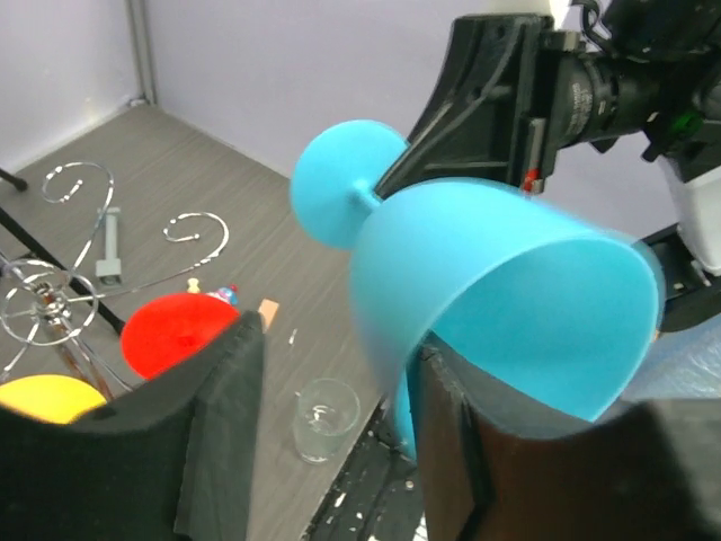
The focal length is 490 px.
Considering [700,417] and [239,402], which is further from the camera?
[239,402]

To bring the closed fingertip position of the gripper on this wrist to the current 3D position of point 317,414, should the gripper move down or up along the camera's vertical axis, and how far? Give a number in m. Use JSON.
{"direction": "down", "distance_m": 0.150}

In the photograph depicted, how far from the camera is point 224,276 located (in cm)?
74.5

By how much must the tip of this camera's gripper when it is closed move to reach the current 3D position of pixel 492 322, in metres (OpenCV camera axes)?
(0.056, 0.001, 0.034)

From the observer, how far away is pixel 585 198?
73.1 cm

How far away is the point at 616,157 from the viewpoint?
0.674 metres

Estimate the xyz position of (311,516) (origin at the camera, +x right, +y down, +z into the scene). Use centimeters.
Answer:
(-5.7, 28.5, 55.8)

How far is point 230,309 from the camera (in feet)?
1.054

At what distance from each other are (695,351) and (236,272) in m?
0.657

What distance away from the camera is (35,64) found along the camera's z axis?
762 mm

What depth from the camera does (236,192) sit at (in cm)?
86.7

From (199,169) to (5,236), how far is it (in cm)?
32.4

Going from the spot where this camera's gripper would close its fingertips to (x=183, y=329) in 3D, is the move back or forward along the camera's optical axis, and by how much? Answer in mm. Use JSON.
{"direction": "forward", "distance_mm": 153}

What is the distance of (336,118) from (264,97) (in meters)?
0.148

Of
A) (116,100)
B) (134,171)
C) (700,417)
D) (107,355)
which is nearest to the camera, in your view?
(700,417)

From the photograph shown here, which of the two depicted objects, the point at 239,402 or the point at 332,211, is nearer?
the point at 239,402

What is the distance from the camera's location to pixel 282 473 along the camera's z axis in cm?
58.3

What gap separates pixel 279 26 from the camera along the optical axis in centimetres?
78.0

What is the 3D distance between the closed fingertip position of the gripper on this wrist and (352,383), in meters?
0.544

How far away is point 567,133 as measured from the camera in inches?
11.37

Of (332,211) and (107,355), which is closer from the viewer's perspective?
(332,211)

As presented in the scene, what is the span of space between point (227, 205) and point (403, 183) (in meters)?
0.630

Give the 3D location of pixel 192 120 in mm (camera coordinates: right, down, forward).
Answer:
(-347, -310, 992)

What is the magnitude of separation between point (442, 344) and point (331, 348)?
0.597 m

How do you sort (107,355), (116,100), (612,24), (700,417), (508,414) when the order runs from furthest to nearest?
(116,100)
(107,355)
(612,24)
(508,414)
(700,417)

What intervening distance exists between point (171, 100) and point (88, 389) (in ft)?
2.825

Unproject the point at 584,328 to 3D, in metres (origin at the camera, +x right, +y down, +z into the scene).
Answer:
(0.075, 0.019, 0.164)
